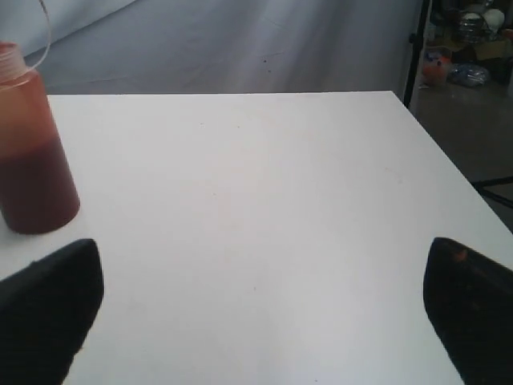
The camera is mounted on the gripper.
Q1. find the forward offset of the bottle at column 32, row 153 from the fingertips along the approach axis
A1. Estimated 23.8 cm.

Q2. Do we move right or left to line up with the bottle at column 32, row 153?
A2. Left, judging by the image.

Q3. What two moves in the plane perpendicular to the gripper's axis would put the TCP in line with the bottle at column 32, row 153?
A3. Move 19.6 cm to the left and 3.1 cm down.

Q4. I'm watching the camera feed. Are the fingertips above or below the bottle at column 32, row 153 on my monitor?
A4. In the frame, the fingertips are below the bottle at column 32, row 153.

